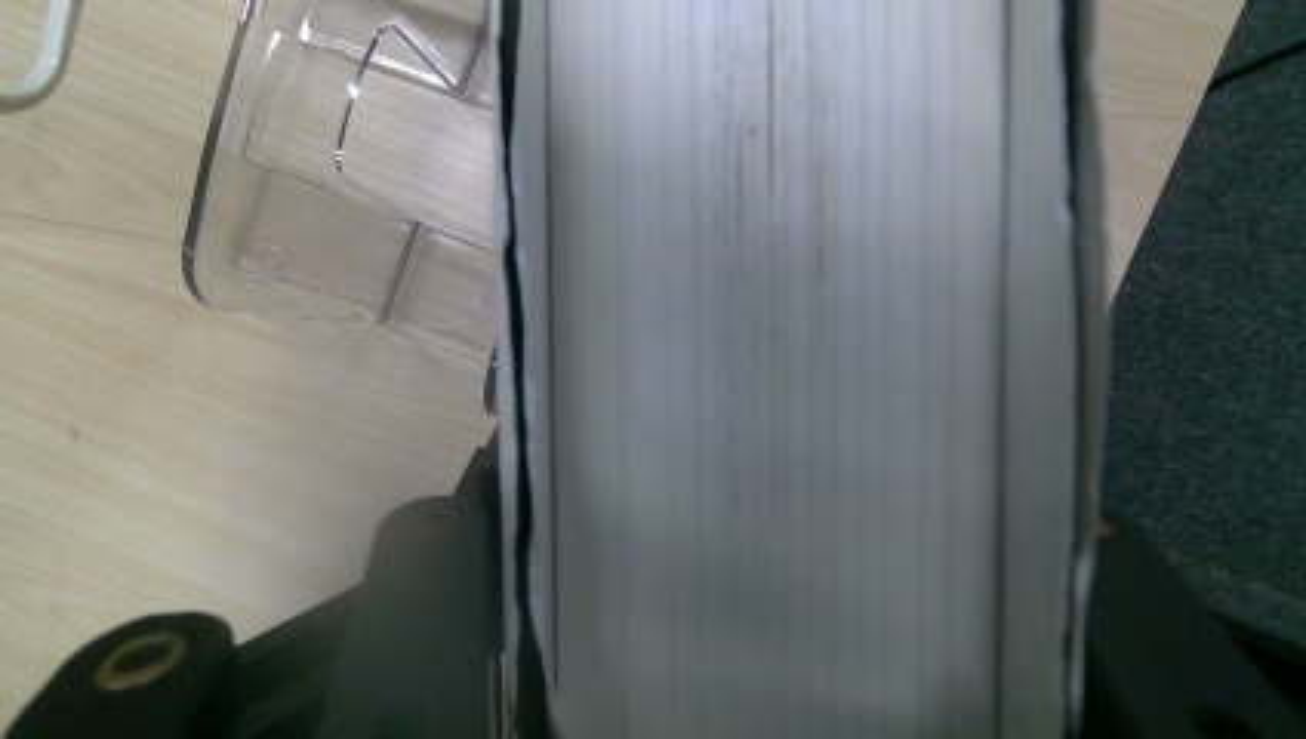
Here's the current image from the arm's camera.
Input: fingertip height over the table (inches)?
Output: 6.7 inches.
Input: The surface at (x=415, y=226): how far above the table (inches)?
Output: 0.0 inches.
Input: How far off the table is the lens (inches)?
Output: 11.2 inches.
